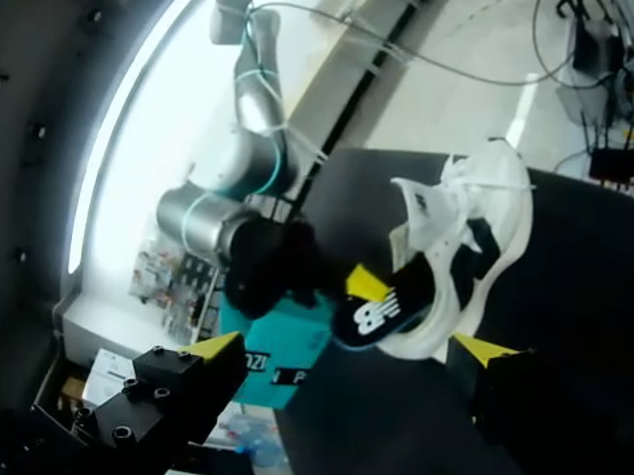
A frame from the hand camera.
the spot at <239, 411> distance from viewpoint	2.90 m.
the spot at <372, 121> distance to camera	2.65 m.
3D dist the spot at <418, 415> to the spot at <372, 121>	2.77 m.
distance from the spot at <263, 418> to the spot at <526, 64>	3.27 m.
